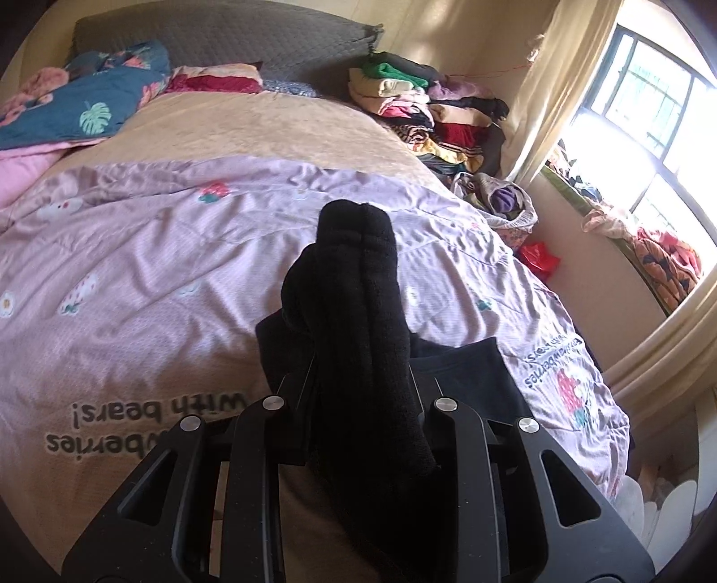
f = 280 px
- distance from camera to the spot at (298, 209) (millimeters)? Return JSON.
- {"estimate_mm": 433}
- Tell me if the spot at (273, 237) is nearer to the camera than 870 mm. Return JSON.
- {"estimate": true}
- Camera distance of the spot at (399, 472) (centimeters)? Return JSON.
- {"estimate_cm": 6.2}
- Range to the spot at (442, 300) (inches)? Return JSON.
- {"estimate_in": 15.5}
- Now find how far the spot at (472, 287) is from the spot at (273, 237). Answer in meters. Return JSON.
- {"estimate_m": 0.335}
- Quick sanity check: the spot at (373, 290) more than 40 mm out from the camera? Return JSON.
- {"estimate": true}
